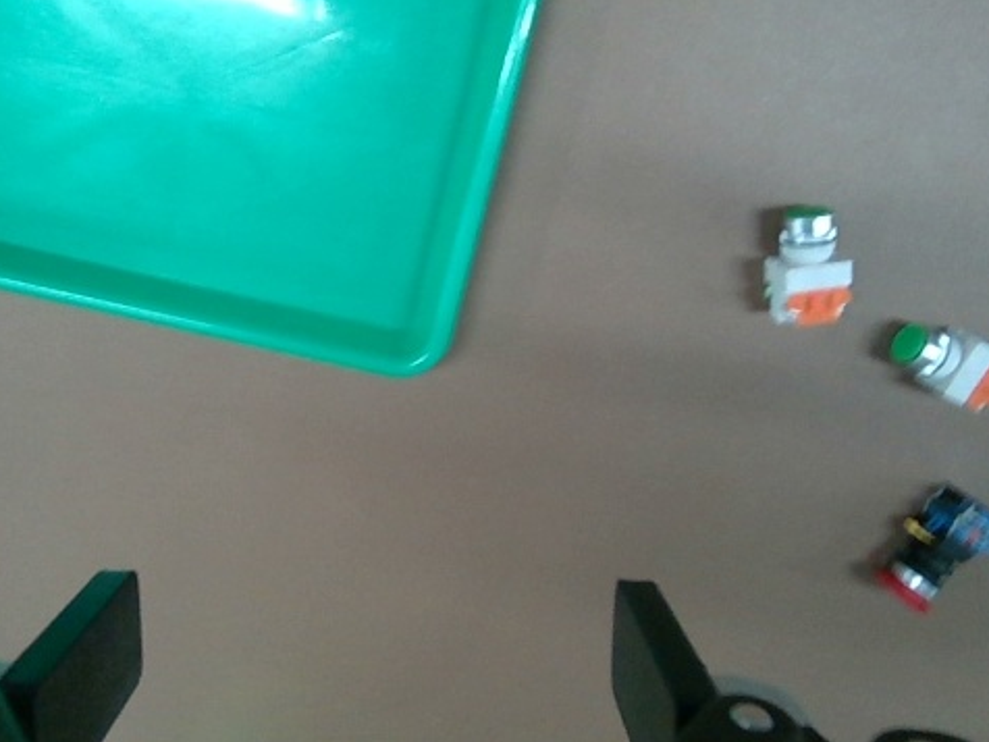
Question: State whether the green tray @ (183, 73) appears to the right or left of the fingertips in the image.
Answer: Left

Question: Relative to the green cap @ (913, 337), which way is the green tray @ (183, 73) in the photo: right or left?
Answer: Left

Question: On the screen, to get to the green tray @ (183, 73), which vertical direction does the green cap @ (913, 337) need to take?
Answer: Up

